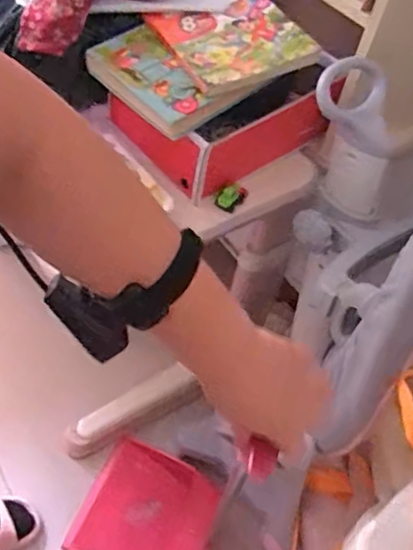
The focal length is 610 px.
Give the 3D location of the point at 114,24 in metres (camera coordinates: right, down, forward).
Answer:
(-0.123, -0.333, 0.783)

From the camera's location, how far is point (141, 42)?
77.9 cm

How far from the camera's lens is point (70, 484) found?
1198 mm

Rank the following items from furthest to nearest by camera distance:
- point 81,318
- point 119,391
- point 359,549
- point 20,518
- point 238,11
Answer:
point 119,391, point 20,518, point 238,11, point 359,549, point 81,318

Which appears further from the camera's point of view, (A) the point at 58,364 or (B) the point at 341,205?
(A) the point at 58,364

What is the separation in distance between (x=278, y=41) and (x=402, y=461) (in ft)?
1.708

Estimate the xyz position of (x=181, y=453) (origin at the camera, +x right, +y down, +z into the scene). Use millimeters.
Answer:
(-54, 351, 1211)

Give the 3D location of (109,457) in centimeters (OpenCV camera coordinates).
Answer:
(-19.9, 36.6, 122.3)

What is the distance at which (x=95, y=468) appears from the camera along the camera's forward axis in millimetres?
1215

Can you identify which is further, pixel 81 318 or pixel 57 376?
pixel 57 376

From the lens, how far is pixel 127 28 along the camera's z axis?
30.92 inches

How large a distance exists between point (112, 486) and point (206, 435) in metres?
0.212

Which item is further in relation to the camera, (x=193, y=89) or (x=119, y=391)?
(x=119, y=391)

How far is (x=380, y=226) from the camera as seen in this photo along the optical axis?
0.796 m

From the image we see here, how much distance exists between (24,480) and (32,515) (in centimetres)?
6.7

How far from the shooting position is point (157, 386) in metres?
1.273

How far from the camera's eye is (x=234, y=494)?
1.162 metres

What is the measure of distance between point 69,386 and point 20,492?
9.02 inches

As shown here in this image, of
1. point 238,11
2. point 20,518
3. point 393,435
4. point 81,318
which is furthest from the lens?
point 20,518

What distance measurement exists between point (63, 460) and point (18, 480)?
3.75 inches

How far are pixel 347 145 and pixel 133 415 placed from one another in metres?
0.749

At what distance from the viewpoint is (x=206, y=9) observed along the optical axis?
31.46 inches

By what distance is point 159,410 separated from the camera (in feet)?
4.124
